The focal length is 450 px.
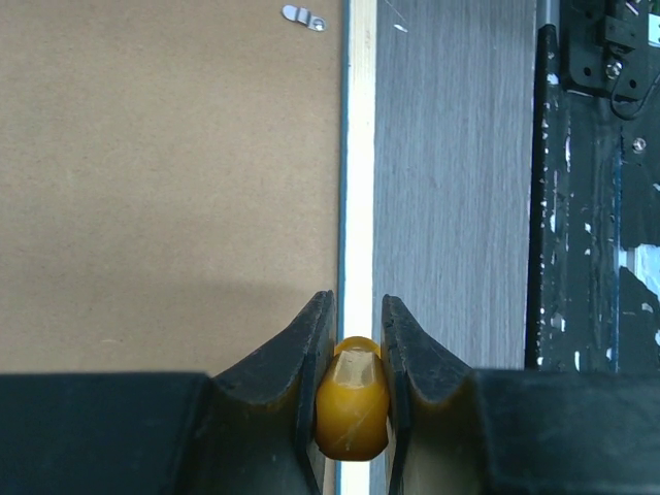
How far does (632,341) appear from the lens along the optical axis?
286 millimetres

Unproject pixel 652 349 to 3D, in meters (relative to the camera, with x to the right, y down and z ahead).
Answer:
(0.224, 0.070, 0.290)

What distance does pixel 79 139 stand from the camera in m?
0.210

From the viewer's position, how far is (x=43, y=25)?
0.209 m

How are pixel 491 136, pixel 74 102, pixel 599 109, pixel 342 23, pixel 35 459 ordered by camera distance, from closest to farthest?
pixel 35 459 → pixel 74 102 → pixel 342 23 → pixel 491 136 → pixel 599 109

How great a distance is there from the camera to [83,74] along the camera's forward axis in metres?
0.212

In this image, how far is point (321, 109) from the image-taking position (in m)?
0.242

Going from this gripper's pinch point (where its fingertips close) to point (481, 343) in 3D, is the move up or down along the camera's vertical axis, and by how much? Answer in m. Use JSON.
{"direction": "down", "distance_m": 0.039}

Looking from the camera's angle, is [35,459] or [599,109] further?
[599,109]

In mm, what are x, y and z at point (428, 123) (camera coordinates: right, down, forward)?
(59, -74, 262)

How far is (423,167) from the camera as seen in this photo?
10.21 inches

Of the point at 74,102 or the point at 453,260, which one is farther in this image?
the point at 453,260

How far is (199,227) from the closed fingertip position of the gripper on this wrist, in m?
0.105

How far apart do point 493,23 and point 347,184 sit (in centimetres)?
15.2

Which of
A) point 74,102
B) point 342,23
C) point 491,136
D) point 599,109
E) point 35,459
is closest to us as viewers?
point 35,459

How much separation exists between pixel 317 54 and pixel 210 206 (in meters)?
0.102

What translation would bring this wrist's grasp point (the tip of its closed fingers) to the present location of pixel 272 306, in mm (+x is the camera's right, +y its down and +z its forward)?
(-37, 11, 80)

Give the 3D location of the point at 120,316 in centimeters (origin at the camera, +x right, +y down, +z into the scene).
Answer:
(-9.5, 3.1, 21.0)

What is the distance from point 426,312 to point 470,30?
0.585 feet

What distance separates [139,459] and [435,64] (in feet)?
0.909

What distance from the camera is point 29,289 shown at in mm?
201

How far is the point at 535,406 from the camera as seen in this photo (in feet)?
0.104

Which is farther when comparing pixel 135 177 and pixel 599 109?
pixel 599 109

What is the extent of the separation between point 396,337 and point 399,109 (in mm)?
189

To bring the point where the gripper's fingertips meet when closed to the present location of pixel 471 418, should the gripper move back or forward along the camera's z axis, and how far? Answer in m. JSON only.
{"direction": "back", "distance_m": 0.116}

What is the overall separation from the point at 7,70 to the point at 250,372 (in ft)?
0.677

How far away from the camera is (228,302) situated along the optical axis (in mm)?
222
